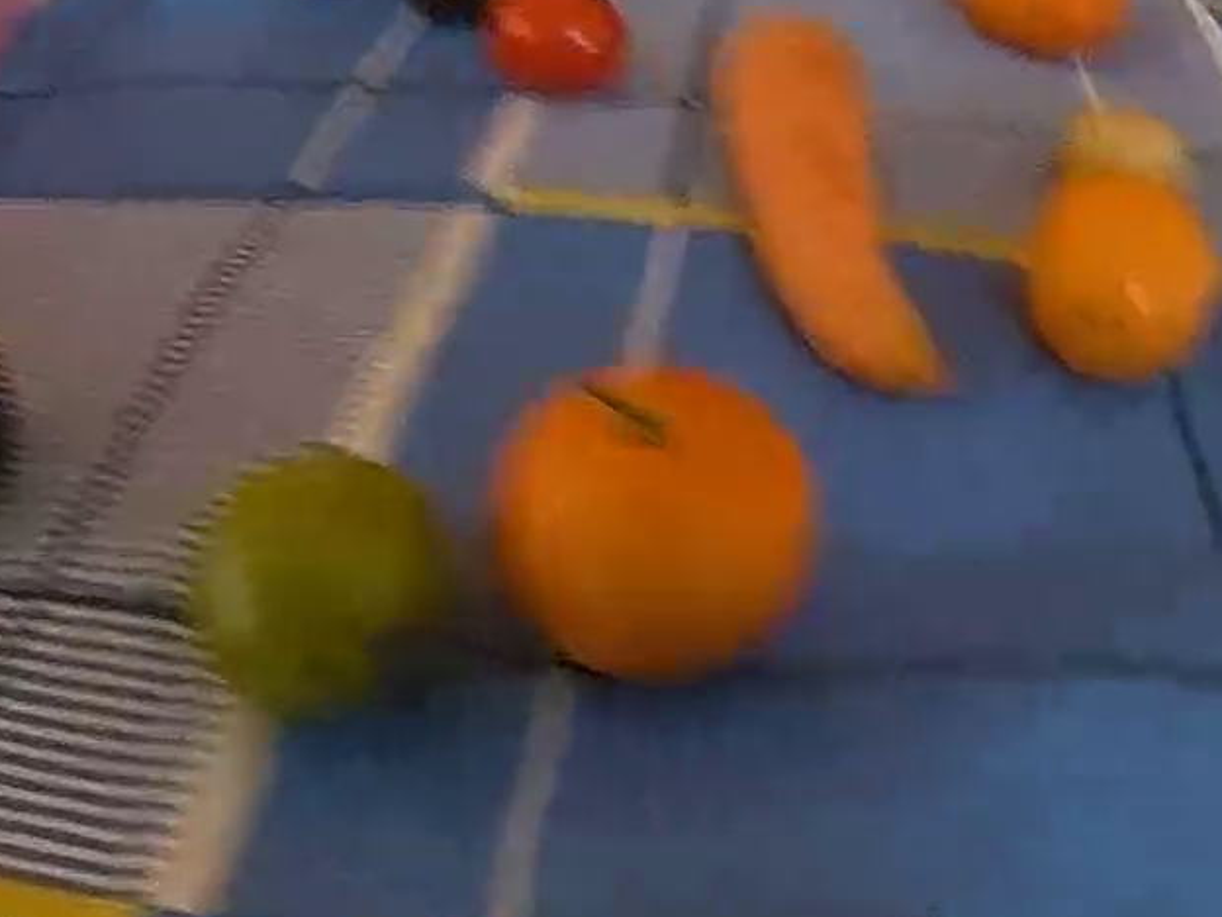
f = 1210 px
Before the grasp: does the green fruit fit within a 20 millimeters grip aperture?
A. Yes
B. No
B. No
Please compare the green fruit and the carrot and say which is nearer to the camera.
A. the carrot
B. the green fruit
B. the green fruit
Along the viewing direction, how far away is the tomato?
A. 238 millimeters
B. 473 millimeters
A. 238 millimeters
